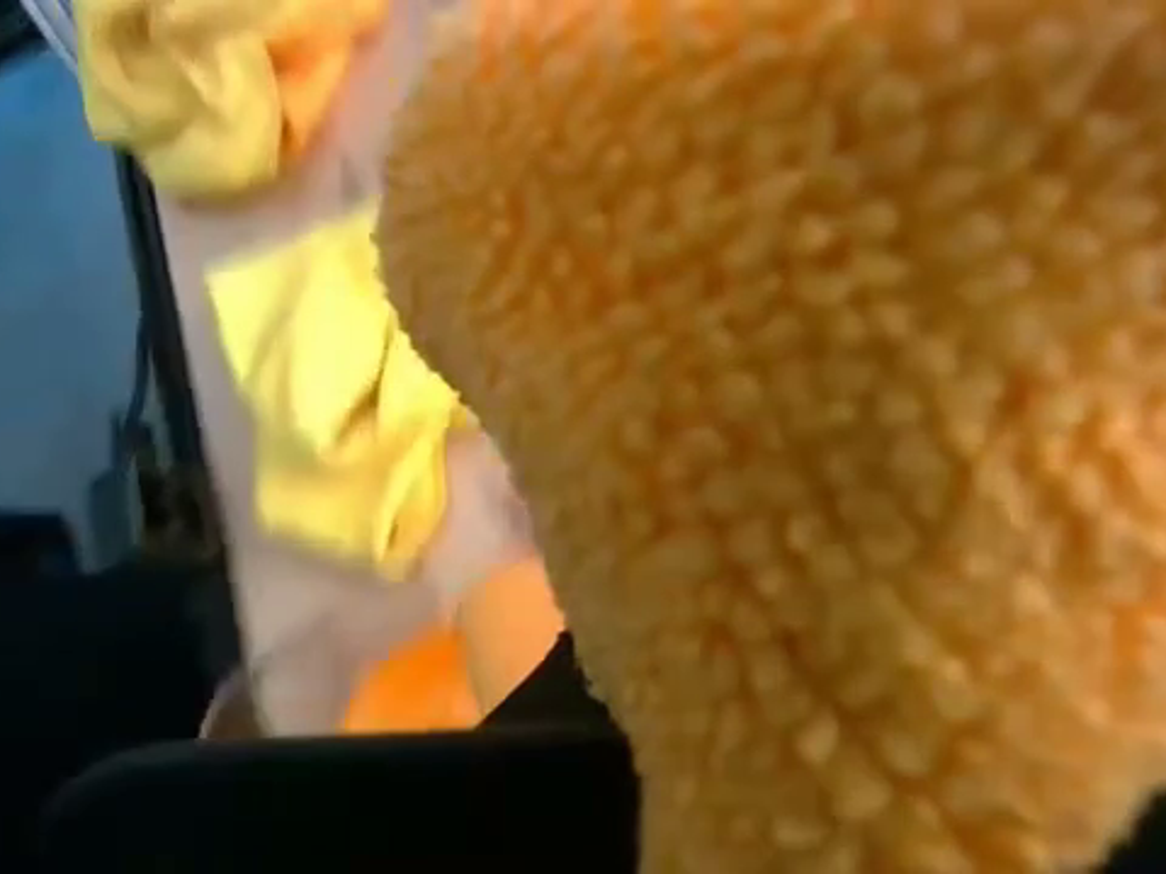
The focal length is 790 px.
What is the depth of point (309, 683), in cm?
36.0
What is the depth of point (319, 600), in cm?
37.2
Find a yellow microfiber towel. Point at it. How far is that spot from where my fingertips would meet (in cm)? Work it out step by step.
Where the fingertips would meet: at (712, 574), depth ≈ 10.9 cm
Yellow microfiber towel: at (210, 74), depth ≈ 45.1 cm
Ahead = object depth - fingertip depth = 45.1 - 10.9 = 34.2 cm
Right of the fingertips ≈ -25.6 cm
Down from the fingertips ≈ -22.9 cm
Straight-line distance = √(ahead² + right² + down²) = √(34.2² + (-25.6)² + (-22.9)²) = 48.5 cm
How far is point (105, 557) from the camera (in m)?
0.35
